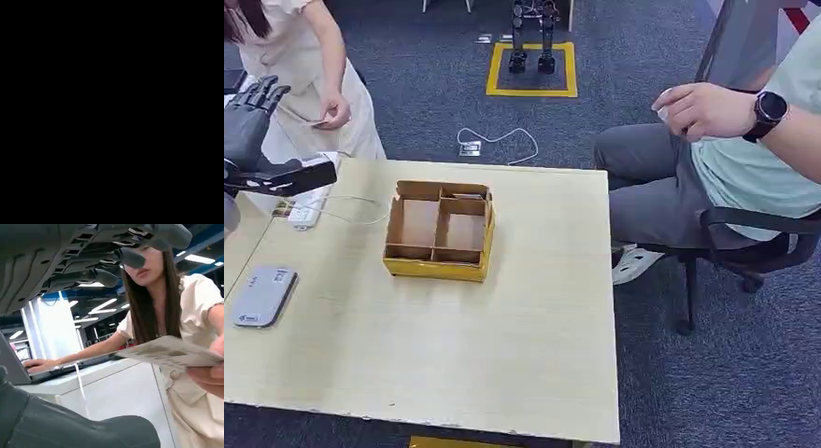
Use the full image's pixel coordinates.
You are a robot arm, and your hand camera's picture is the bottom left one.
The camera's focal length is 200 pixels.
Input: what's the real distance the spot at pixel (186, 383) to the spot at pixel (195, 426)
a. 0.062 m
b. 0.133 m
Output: b.
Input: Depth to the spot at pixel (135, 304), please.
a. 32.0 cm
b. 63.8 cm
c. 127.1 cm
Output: b.
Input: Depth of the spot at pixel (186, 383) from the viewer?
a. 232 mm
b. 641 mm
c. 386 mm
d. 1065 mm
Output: b.
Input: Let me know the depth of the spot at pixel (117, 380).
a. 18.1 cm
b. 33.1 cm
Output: b.
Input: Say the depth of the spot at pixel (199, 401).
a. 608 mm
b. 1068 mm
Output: a.
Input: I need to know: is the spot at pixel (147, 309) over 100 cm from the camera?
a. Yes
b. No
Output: b.
